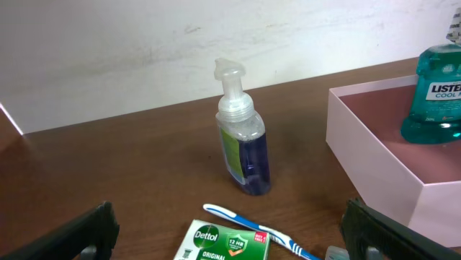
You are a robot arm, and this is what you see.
For the next grasp on the teal bottle at (431, 126), shift left or shift right?

Right

Are my fingertips within 52 centimeters of the toothbrush at (215, 209)?

Yes

What is the distance between the camera and the teal bottle at (431, 126), in centimeters? Round it.

32 centimeters

wrist view, fingers at the soap box at (213, 242), up or down?

Down

Tell me how far the end effector's fingertips are from the spray bottle at (242, 129). Measure in centimeters. Round it.

17 centimeters

